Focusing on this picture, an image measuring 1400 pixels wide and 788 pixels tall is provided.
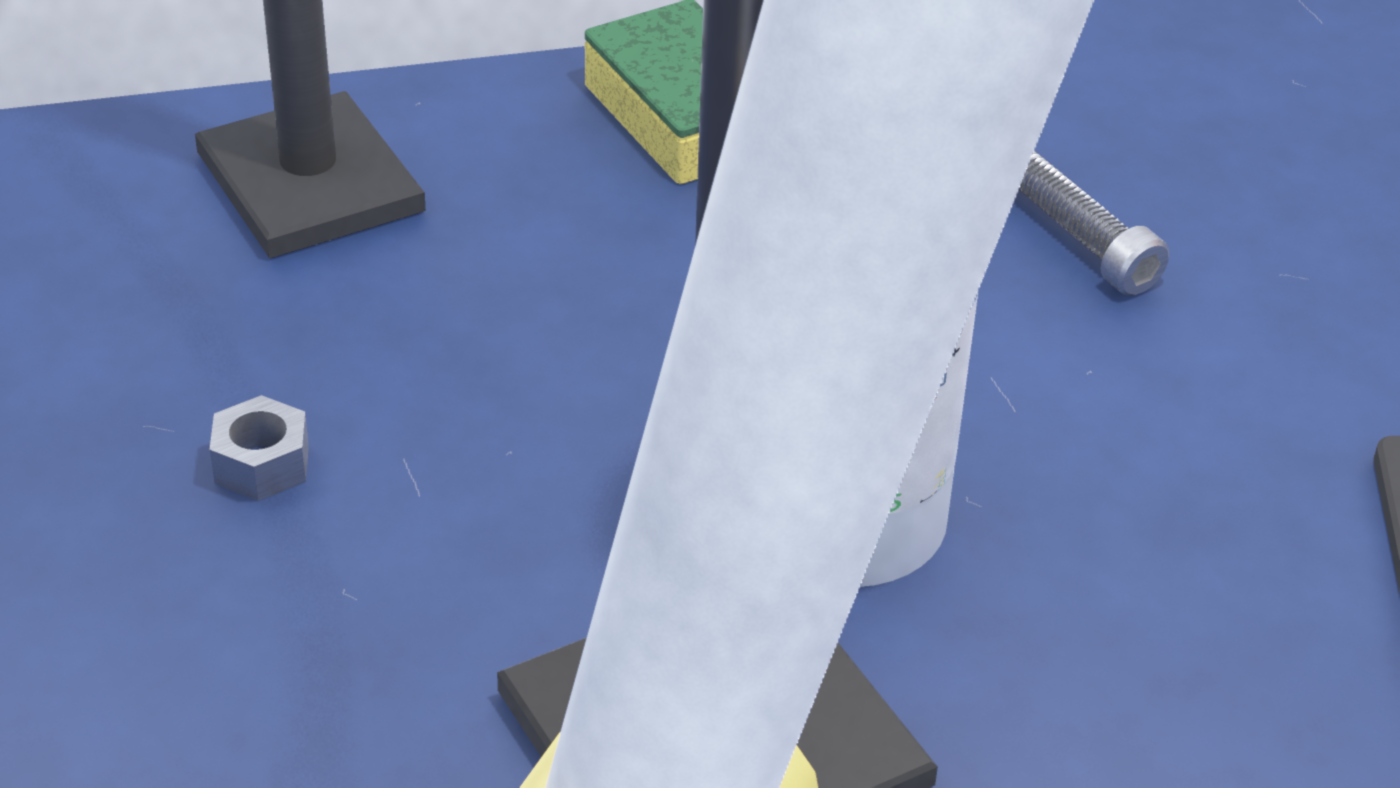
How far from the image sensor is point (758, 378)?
519 mm

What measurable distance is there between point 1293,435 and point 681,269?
29.2 cm

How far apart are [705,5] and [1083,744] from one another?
0.370 metres

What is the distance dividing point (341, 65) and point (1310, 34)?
657 mm

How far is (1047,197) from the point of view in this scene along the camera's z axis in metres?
1.184

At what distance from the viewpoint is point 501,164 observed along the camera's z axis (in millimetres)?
1224

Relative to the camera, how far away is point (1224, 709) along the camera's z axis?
97.0cm

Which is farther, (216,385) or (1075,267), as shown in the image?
(1075,267)

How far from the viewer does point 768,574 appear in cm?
56.0

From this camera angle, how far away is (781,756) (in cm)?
62.9

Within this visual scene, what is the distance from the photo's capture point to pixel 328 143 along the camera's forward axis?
1.182m

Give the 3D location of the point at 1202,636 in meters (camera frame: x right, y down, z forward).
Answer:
(0.203, 0.098, 0.999)

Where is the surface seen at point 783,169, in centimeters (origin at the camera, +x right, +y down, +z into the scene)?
(1.6, -4.4, 48.3)

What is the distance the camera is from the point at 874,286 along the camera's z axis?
0.493m

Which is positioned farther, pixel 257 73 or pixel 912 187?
pixel 257 73

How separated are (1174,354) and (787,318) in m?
0.656

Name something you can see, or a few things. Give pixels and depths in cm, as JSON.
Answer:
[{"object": "bolt", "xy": [1097, 229], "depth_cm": 116.2}]

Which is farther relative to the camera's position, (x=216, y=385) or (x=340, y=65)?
(x=340, y=65)
